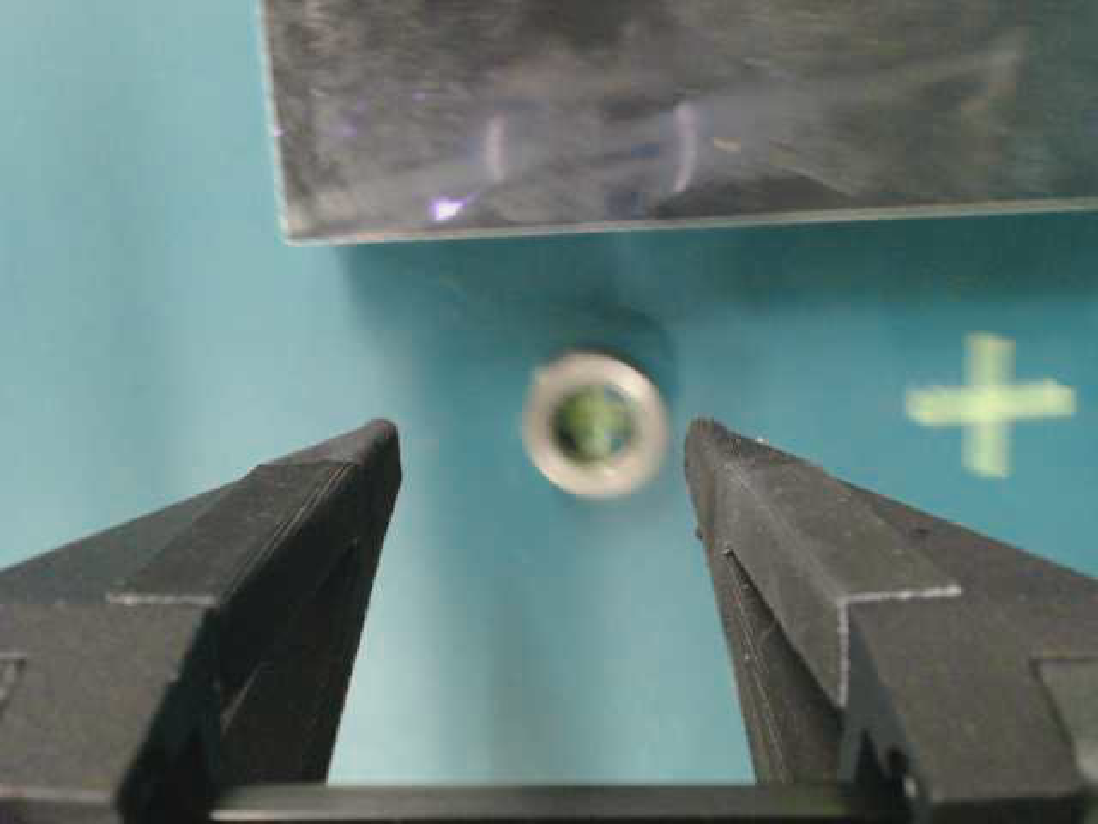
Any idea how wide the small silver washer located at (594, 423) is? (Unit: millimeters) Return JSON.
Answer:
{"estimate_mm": 25}
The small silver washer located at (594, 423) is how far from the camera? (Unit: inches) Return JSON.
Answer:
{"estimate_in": 8.1}
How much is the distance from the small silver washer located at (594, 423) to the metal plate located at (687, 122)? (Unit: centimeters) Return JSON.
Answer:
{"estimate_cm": 6.0}
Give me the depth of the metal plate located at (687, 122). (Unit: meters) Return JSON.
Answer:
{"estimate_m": 0.168}
